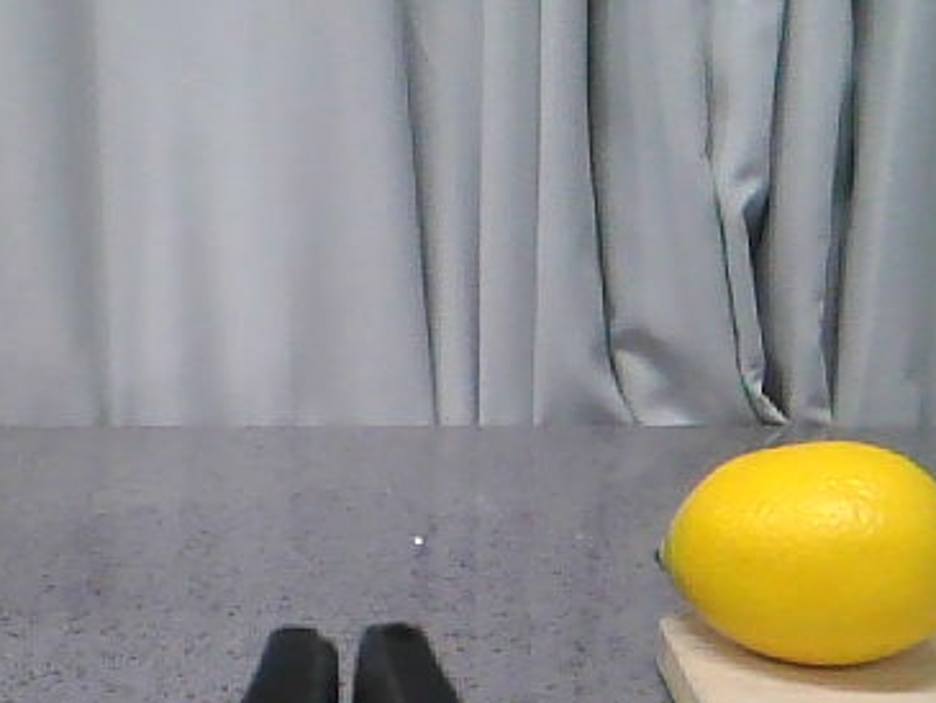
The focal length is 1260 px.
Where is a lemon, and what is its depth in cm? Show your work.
Position in the image: (827, 552)
Edges: (735, 641), (912, 463)
Size in pixels = √((912 - 735)² + (641 - 463)²) = 251 px
True size ≈ 7.4 cm
Depth = focal length · true size / size in pixels = 1260 · 7.4 / 251 = 37.1 cm
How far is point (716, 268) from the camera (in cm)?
71.6
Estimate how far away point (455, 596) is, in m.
0.494
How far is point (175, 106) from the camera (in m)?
0.729
